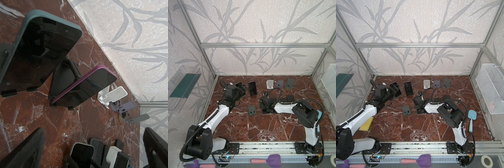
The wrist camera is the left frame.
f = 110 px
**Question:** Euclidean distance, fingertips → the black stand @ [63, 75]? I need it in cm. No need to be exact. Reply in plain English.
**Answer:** 23 centimetres.

